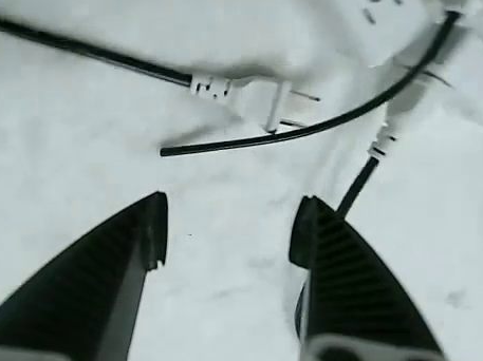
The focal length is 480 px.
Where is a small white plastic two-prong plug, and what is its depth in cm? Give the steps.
Position in the image: (259, 99)
Endpoints: (242, 116), (262, 76)
Span in the image = sqrt((262 - 242)^2 + (116 - 76)^2) = 45 px
True span ≈ 1.8 cm
Distance = focal length * true span / span in the image = 480 * 1.8 / 45 = 19.2 cm
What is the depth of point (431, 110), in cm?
18.8
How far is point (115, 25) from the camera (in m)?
0.179
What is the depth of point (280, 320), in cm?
24.0
